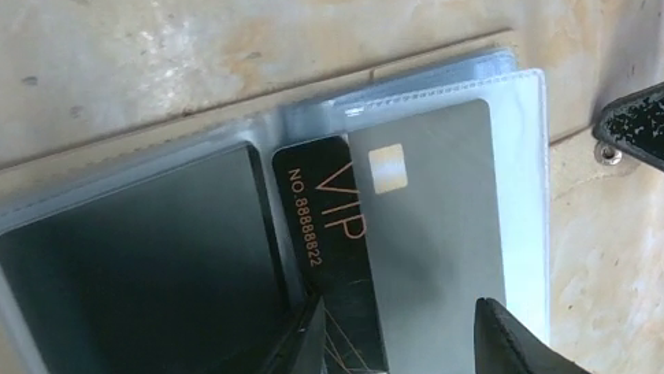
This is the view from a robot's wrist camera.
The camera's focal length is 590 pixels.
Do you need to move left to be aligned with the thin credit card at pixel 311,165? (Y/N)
Y

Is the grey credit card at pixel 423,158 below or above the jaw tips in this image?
In the image, the grey credit card at pixel 423,158 is above the jaw tips.

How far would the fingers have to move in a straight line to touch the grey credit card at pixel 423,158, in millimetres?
Something like 41 mm.

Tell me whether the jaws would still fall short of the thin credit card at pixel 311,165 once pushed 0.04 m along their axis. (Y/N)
N

